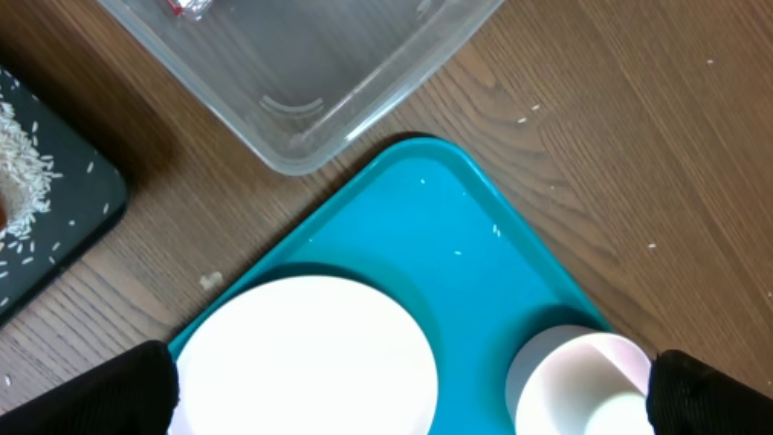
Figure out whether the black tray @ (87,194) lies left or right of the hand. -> left
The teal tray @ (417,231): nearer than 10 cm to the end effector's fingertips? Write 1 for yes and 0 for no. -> 0
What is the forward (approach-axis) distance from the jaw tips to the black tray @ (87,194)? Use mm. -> ~206 mm
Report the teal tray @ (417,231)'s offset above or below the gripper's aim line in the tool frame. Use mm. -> down by 114 mm
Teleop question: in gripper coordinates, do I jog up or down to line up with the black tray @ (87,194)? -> down
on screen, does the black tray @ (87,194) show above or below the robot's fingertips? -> above
